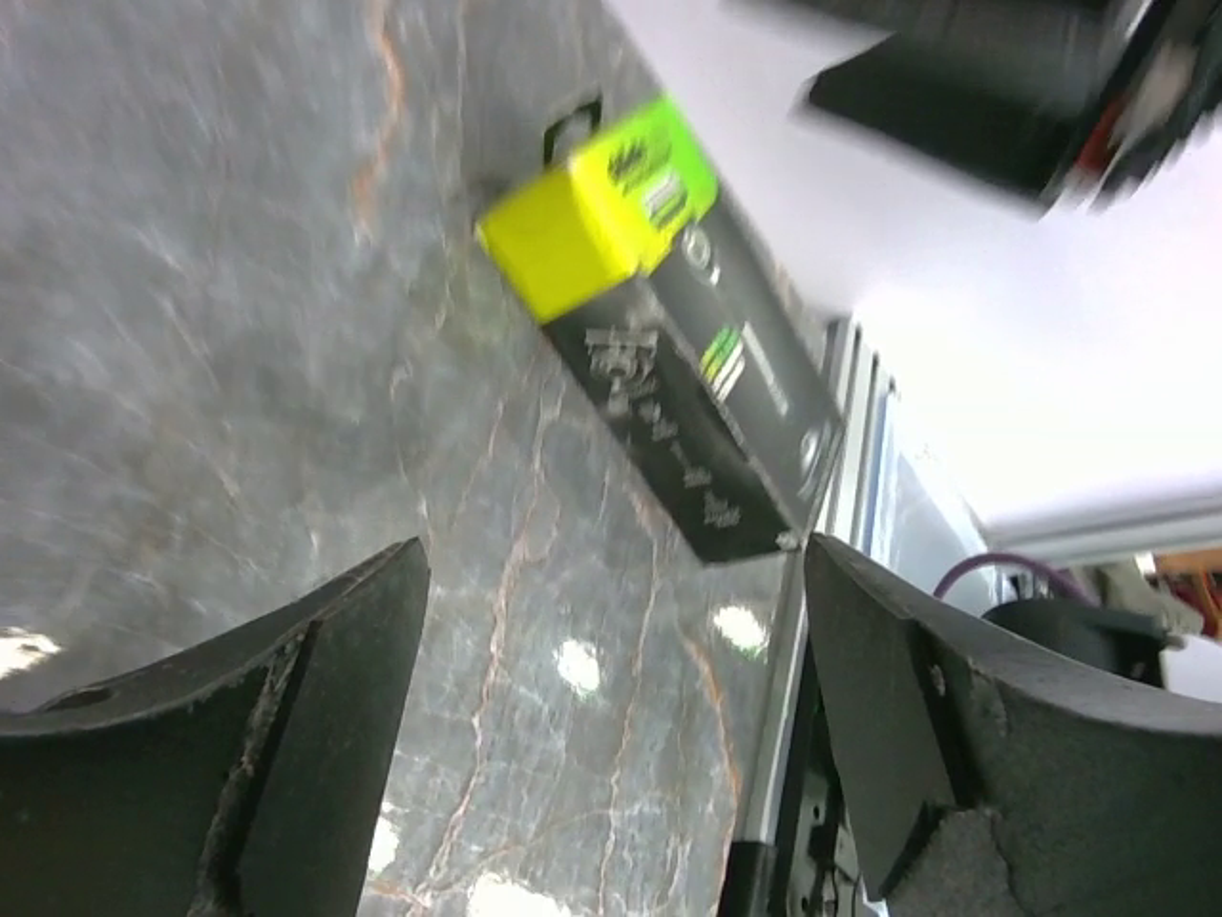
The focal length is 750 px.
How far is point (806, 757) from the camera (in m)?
0.357
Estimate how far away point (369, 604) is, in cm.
11.7
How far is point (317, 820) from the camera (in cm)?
9.7
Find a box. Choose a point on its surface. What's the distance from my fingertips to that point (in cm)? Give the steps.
Where the fingertips would meet: at (613, 555), depth ≈ 14.9 cm
Box: at (625, 253), depth ≈ 26.7 cm
Ahead = object depth − fingertip depth = 26.7 − 14.9 = 11.8 cm
Right of the fingertips ≈ 0.3 cm
Down from the fingertips ≈ -9.3 cm
Straight-line distance = √(ahead² + right² + down²) = √(11.8² + 0.3² + (-9.3)²) = 15.0 cm
